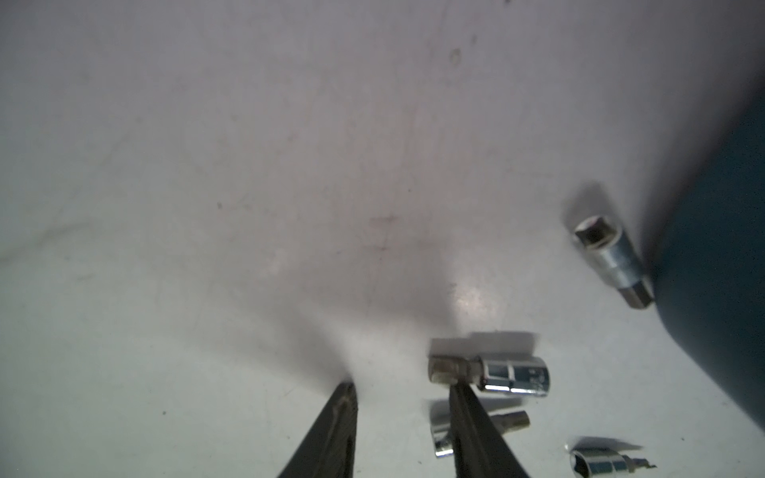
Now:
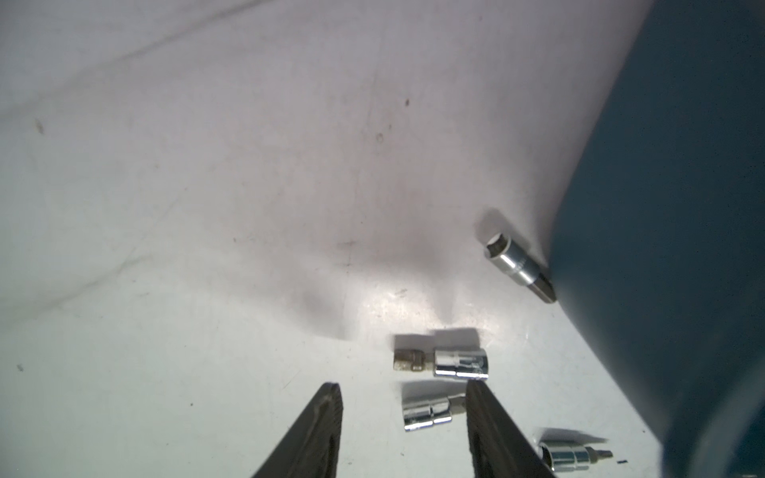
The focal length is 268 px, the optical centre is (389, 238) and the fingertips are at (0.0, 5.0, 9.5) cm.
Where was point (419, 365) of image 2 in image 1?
[463, 378]
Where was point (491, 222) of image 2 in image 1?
[587, 201]
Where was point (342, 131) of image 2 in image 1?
[397, 39]
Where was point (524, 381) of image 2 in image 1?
[574, 390]
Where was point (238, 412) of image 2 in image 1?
[226, 421]
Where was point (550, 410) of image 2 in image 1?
[592, 419]
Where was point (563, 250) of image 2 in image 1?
[679, 244]
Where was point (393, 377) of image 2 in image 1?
[424, 387]
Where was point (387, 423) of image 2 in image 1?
[407, 433]
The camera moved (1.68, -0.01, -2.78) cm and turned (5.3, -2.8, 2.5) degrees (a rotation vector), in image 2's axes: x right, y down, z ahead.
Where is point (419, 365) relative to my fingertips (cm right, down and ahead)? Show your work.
Same point in image 1: (463, 378)
Lens distortion: small
Corrected for the turn = (463, 378) rotated by (-5.3, 2.8, -2.5) degrees = (489, 410)
Disparity in x = 489 - 419 = 70 px
Pixels from centre = 489 - 389 = 100 px
Depth = (focal length × move right - pixels from centre × move ahead) / disparity = (268 × 1.68 - 100 × (-2.78)) / 70 = (450.24 - (-278)) / 70 = 728.24 / 70 = 10.4 cm
Right of the camera ≈ 1.2 cm
Down from the camera ≈ 4.6 cm
Offset = (right, down, depth) - fingertips = (1.2, 4.6, 10.4) - (0.0, 5.0, 9.5) = (1.2, -0.4, 0.9) cm
Is that point where the fingertips would close? maybe
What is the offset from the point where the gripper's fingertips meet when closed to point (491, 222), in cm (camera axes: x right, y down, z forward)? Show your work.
Same point in image 1: (587, 201)
Lens distortion: small
Corrected for the turn = (587, 201) rotated by (-5.3, 2.8, -2.5) degrees = (605, 216)
Disparity in x = 605 - 491 = 114 px
Pixels from centre = 605 - 389 = 216 px
Depth = (focal length × move right - pixels from centre × move ahead) / disparity = (268 × 1.68 - 216 × (-2.78)) / 114 = (450.24 - (-600.48)) / 114 = 1050.72 / 114 = 9.2 cm
Right of the camera = (x - centre x) × depth / focal length = (491 - 389) × 9.2 / 268 = 3.5 cm
Down from the camera = (y - centre y) × depth / focal length = (222 - 238) × 9.2 / 268 = -0.5 cm
Offset = (right, down, depth) - fingertips = (3.5, -0.5, 9.2) - (0.0, 5.0, 9.5) = (3.5, -5.5, -0.3) cm
Is that point where the fingertips would close? no
